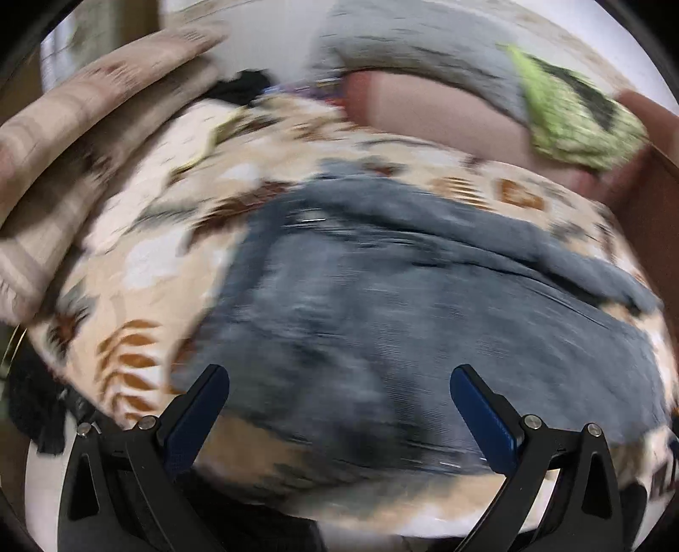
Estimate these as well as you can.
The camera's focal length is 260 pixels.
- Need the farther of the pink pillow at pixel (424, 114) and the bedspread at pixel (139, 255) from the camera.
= pink pillow
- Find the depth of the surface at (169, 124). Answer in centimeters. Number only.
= 35.6
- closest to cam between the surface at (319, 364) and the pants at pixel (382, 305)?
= surface at (319, 364)
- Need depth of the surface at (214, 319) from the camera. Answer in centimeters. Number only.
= 18.3
